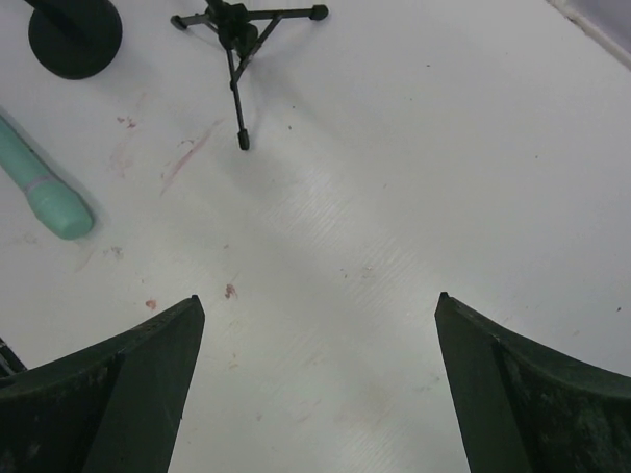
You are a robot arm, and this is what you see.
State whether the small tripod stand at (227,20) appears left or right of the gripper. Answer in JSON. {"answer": "left"}
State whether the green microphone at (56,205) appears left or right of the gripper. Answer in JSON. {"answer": "left"}
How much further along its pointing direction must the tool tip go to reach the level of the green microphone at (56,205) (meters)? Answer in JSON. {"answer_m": 0.238}
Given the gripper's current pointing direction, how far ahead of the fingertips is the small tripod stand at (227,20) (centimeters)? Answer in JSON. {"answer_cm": 32.9}
